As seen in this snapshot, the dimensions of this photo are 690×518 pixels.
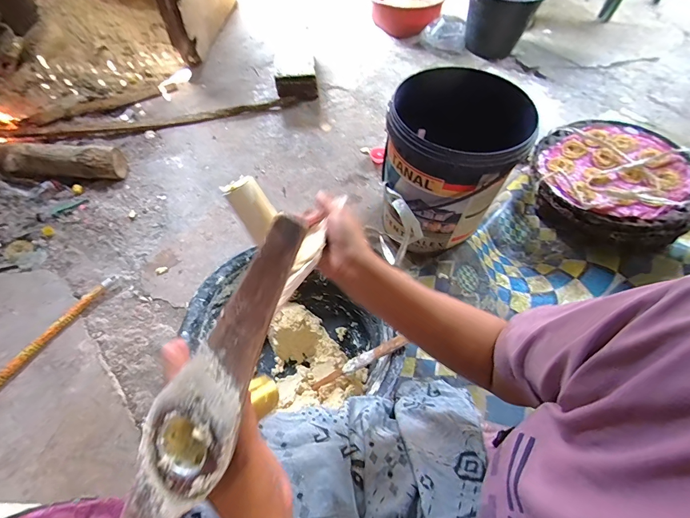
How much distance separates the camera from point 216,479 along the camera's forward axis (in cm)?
21.1

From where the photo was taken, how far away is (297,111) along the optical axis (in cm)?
131.4

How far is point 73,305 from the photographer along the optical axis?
0.85 metres

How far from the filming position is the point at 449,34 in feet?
4.96

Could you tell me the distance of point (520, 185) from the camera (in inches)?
42.85

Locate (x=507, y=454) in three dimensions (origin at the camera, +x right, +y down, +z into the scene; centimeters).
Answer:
(13.5, 16.2, 28.4)

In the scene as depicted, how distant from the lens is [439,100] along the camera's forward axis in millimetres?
846

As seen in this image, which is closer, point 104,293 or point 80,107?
point 104,293

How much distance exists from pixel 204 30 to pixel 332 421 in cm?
164.1

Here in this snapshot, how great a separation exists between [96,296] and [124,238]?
19.8 centimetres

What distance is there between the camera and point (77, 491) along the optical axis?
2.077 feet

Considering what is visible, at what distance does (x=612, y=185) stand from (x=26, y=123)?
1.90m

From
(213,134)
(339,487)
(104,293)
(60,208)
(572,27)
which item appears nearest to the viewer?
(339,487)

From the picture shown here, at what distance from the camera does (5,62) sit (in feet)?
4.05

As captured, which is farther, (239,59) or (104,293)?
(239,59)

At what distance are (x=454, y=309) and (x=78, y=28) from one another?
186.2 centimetres

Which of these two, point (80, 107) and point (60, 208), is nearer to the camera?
point (60, 208)

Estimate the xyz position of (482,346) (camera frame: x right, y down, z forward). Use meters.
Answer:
(0.162, 0.103, 0.405)

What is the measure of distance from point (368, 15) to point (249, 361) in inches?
80.28

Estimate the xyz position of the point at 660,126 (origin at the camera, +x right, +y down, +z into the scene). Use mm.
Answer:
(1181, -498, 1284)

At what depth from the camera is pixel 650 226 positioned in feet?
2.92

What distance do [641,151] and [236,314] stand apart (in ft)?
4.12

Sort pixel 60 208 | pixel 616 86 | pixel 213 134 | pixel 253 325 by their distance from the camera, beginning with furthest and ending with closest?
pixel 616 86
pixel 213 134
pixel 60 208
pixel 253 325
